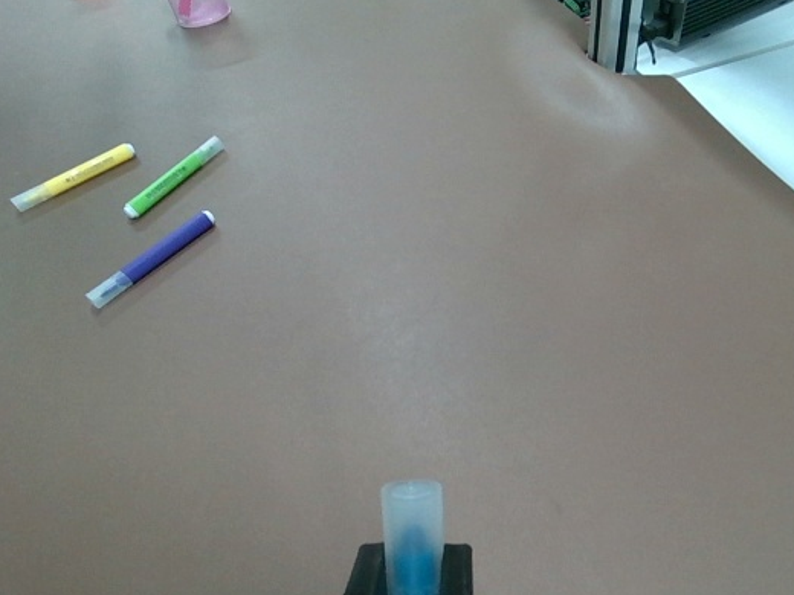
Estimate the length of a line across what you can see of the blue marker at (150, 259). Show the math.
Real span ≈ 12.9 cm
Edges: (92, 302), (212, 215)
Apparent span = sqrt((212 - 92)^2 + (302 - 215)^2) = 148 px
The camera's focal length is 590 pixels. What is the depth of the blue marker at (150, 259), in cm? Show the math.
Distance = focal length * real span / apparent span = 590 * 12.9 / 148 = 51.4 cm
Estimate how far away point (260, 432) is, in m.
0.406
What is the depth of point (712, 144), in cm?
55.3
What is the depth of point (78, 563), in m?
0.360
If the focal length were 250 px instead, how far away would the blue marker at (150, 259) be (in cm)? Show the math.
Distance = focal length * real span / apparent span = 250 * 12.9 / 148 = 21.8 cm
